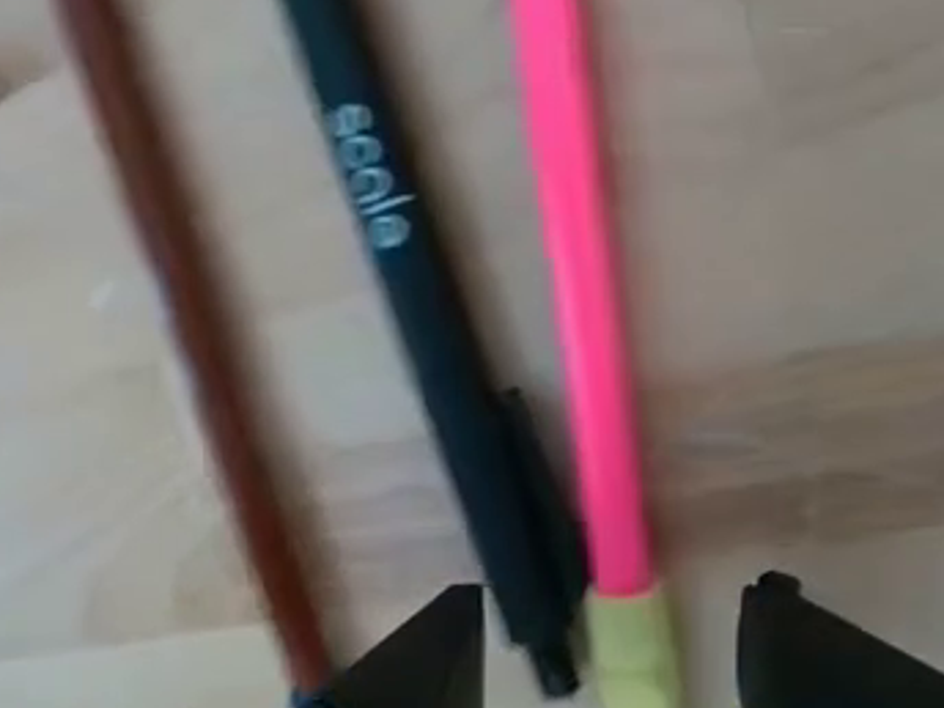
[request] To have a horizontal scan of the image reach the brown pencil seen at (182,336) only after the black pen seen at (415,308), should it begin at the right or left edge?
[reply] right
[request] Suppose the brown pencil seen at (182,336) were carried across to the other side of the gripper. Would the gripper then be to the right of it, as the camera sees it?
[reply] no
